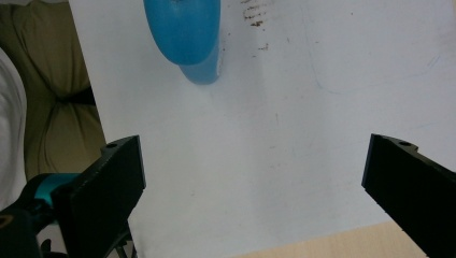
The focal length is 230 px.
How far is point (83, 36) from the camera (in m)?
0.314
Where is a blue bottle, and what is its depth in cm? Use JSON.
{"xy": [184, 19], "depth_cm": 15.2}
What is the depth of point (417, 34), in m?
0.315
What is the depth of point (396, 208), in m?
0.082
